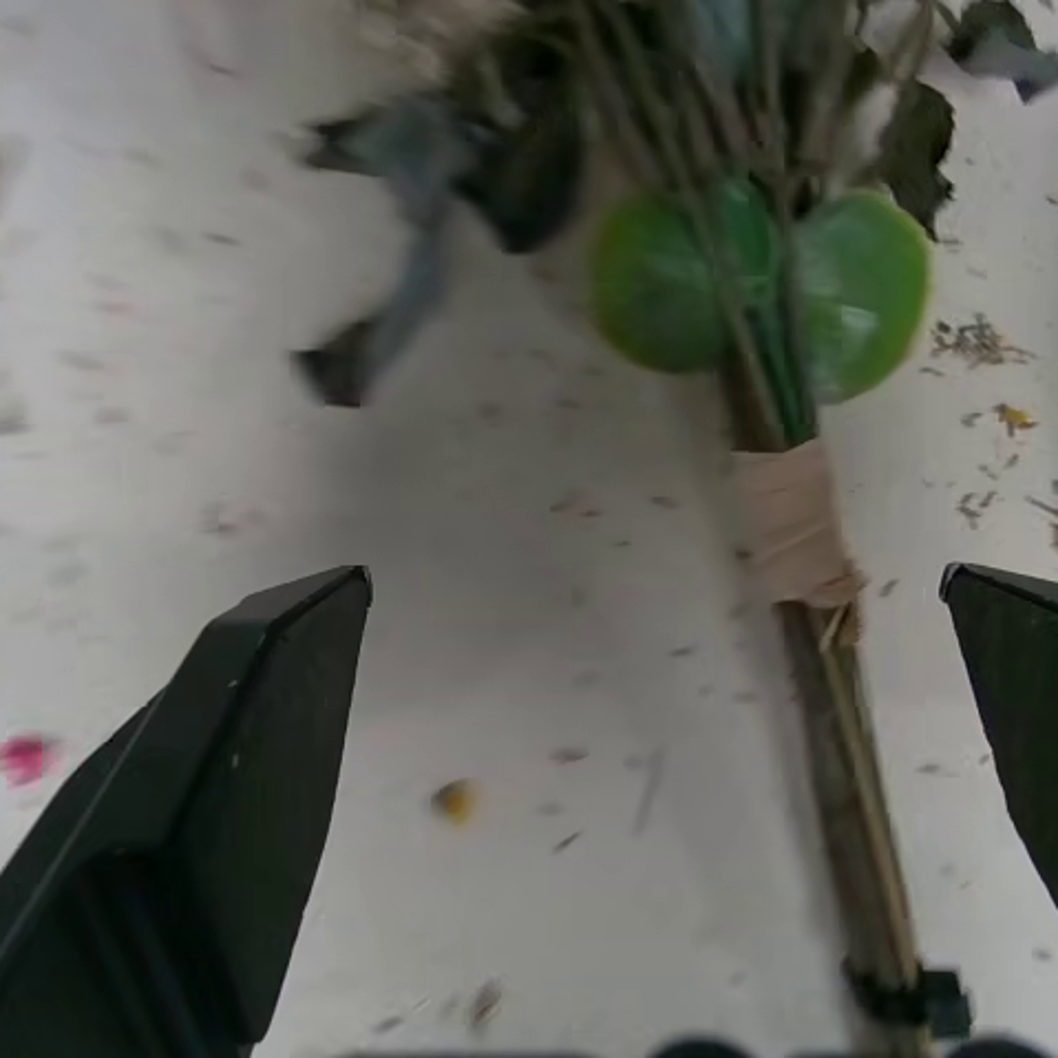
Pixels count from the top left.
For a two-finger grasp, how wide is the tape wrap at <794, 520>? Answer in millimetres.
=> 13 mm
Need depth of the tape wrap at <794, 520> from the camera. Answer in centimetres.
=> 12.4 cm
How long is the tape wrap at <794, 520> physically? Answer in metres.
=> 0.023 m
